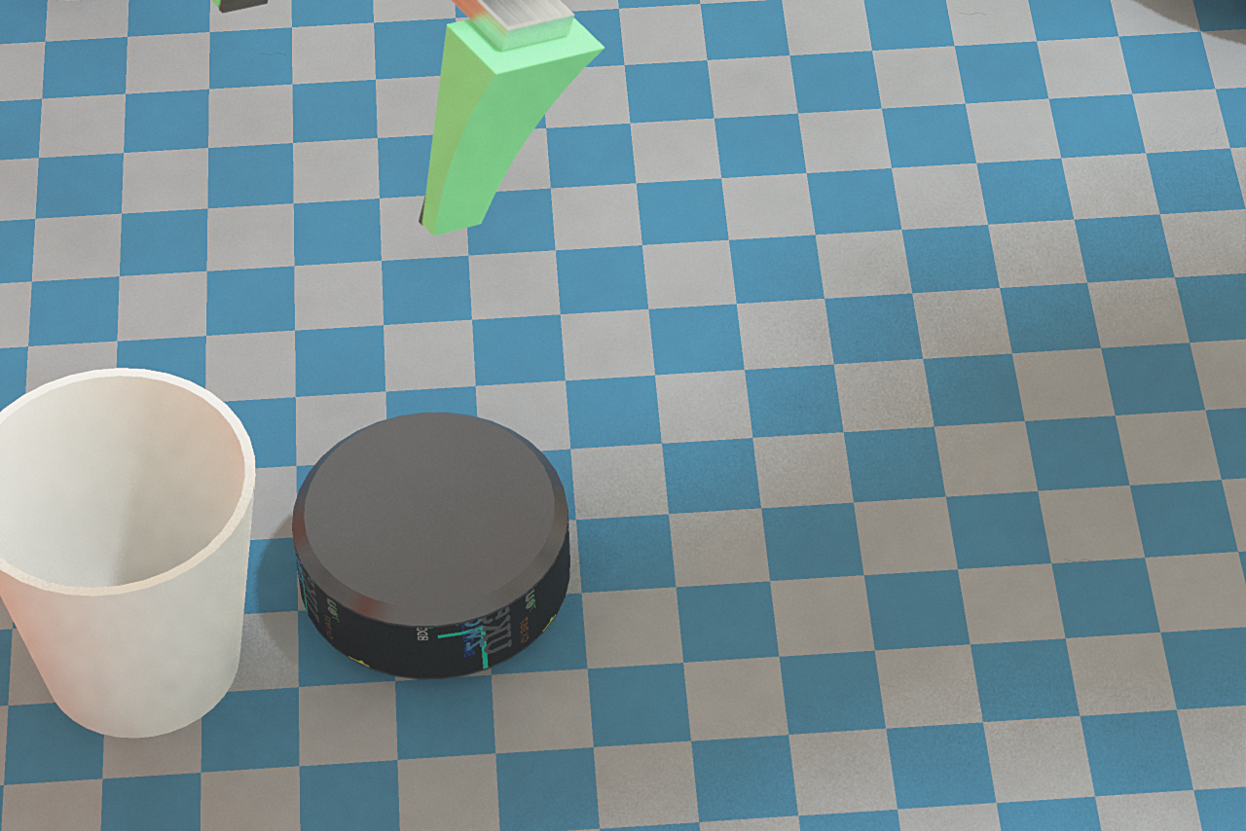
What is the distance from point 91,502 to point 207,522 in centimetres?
3.7

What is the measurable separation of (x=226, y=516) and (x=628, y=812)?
0.15 m

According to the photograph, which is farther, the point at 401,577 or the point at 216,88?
the point at 216,88

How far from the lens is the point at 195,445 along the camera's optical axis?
1.07 meters

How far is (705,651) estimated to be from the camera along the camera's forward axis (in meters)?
1.10

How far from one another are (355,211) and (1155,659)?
1.055 feet

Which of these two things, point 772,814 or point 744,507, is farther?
point 744,507

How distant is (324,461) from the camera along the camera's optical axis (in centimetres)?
110.3

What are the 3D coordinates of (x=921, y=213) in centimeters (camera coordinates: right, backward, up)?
(10.2, -121.7, 6.9)

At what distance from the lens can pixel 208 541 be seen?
108.9cm

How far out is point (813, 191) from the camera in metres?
1.23

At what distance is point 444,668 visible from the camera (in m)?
1.08

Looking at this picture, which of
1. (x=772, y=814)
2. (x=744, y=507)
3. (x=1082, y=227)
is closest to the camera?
(x=772, y=814)

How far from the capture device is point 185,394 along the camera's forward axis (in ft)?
3.46

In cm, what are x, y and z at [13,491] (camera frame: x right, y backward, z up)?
(-18.2, -106.0, -2.3)

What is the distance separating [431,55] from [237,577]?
0.29 m

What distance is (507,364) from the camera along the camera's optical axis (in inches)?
46.25
